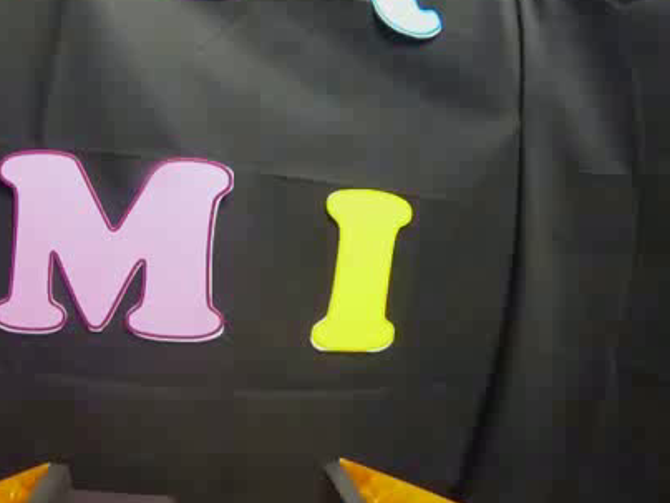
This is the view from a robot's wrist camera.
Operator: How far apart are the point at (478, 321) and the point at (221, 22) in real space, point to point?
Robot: A string stretched from the point at (478, 321) to the point at (221, 22) would measure 81cm.
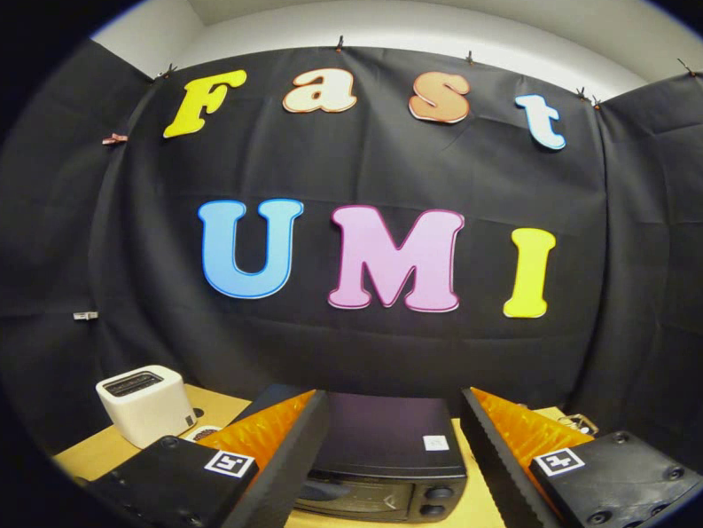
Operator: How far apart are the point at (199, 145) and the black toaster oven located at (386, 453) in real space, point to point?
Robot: A string stretched from the point at (199, 145) to the black toaster oven located at (386, 453) would measure 108cm.
